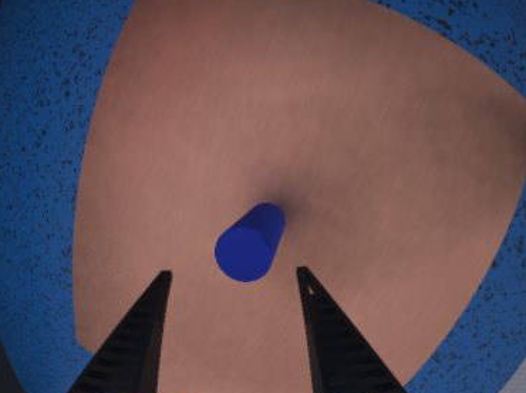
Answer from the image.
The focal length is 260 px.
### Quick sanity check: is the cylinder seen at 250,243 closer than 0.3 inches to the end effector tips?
nope

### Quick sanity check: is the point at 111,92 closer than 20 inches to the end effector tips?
yep

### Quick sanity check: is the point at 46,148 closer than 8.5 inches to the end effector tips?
nope

